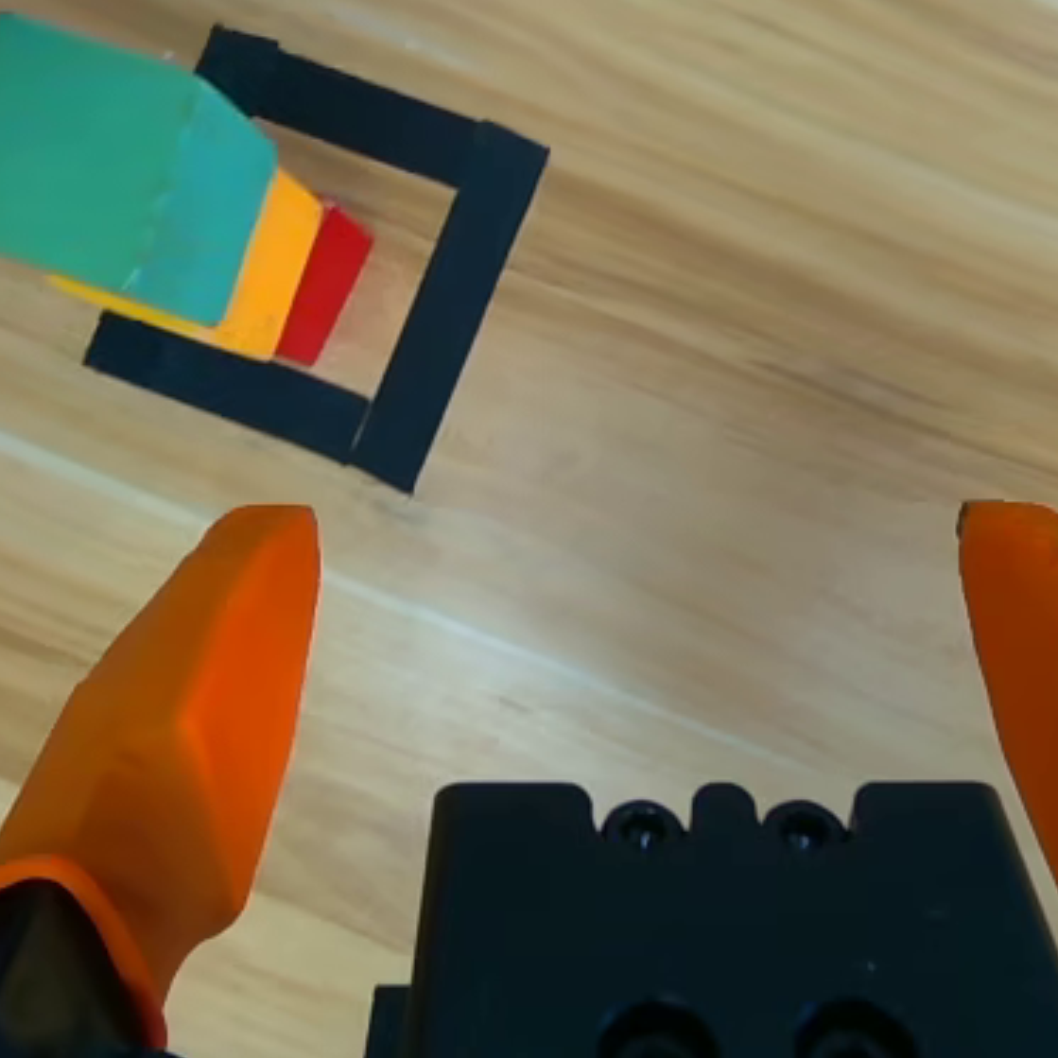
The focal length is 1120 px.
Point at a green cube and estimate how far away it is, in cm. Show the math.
Position in the image: (100, 165)
Edge pixels: (69, 276), (146, 56)
Size in pixels = √((146 - 69)² + (276 - 56)²) = 233 px
Real size ≈ 4.0 cm
Distance = focal length × real size / size in pixels = 1120 × 4.0 / 233 = 19.2 cm
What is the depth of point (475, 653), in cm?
30.7
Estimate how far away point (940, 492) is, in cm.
29.8
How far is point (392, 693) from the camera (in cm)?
30.8
